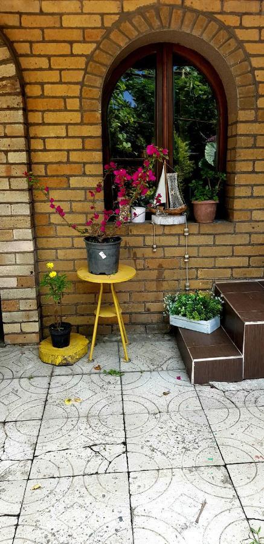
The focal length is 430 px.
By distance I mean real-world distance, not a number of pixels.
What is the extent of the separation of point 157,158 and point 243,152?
0.78 meters

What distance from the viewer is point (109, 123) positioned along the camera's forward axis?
12.7 feet

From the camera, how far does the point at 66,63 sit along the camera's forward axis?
3.36 meters

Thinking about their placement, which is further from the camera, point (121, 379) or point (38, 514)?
point (121, 379)

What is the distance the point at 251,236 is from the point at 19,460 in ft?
8.52

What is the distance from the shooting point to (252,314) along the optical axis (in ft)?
10.4

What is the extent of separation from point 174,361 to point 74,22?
9.09 feet

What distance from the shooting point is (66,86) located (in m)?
3.40

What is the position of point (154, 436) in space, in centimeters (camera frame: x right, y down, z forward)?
(13, 97, 252)

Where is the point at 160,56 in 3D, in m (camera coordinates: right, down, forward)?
(0.26, -1.90, 3.75)

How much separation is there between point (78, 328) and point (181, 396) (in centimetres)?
132

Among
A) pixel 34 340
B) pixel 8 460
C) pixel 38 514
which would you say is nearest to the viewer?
pixel 38 514

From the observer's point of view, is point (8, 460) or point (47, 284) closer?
point (8, 460)

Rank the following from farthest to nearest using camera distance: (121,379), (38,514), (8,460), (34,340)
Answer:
(34,340)
(121,379)
(8,460)
(38,514)

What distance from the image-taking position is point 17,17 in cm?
328

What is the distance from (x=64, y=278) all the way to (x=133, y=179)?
3.23 feet

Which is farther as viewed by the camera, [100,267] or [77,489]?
[100,267]

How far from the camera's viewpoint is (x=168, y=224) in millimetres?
3707

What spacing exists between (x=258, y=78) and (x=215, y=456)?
9.47 ft

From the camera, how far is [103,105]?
3.79m

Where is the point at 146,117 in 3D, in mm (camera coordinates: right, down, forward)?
(132, -1406, 3881)

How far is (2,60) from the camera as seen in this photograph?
3.20 metres

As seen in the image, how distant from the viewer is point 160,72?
3.78 m
